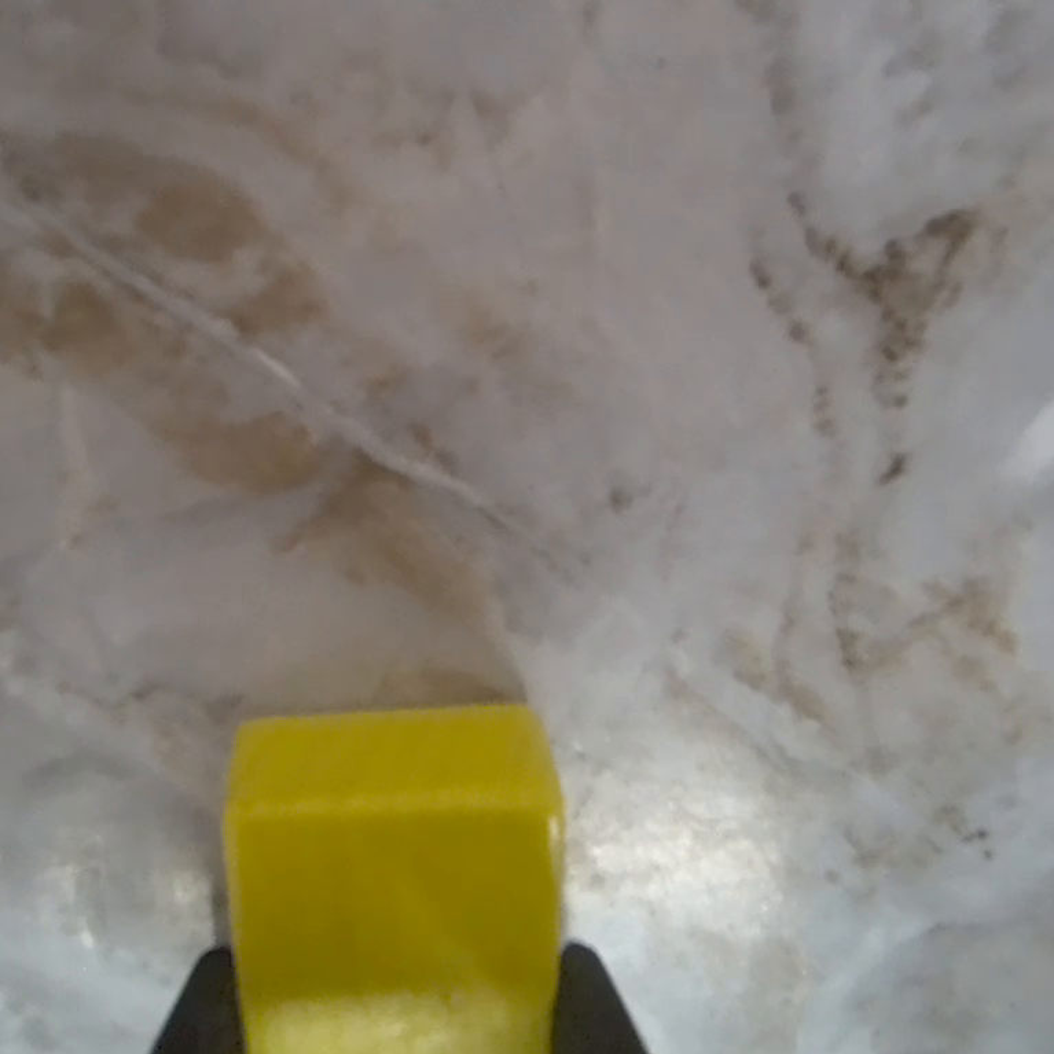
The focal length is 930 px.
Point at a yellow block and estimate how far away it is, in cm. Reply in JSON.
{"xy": [395, 821], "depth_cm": 7.8}
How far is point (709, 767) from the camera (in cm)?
9.4
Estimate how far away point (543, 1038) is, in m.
0.083
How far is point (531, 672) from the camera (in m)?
0.089
